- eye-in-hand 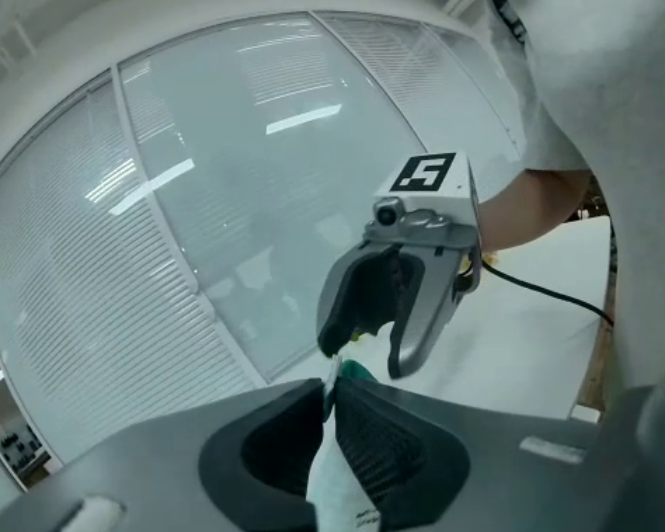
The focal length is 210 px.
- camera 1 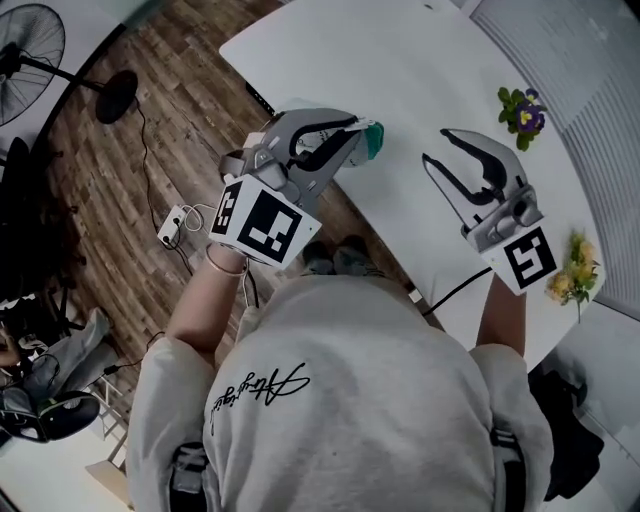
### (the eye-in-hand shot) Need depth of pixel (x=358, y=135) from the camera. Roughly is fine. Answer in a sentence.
The distance between the lens and pixel (x=358, y=135) is 32 inches.

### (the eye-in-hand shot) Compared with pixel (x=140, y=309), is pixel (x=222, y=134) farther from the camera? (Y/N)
Y.

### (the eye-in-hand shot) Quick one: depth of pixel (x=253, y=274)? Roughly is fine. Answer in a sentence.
From the look of it, pixel (x=253, y=274) is 25 inches from the camera.

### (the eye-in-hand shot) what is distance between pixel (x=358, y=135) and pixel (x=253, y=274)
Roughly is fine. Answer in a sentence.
In the real scene, pixel (x=358, y=135) and pixel (x=253, y=274) are separated by 27 inches, point to point.

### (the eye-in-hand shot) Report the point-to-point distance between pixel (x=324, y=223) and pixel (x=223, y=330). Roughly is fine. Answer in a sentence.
The actual distance between pixel (x=324, y=223) and pixel (x=223, y=330) is close to 19 inches.

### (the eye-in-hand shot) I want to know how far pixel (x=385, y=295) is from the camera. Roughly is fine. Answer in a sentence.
The picture puts pixel (x=385, y=295) at a depth of 7 inches.

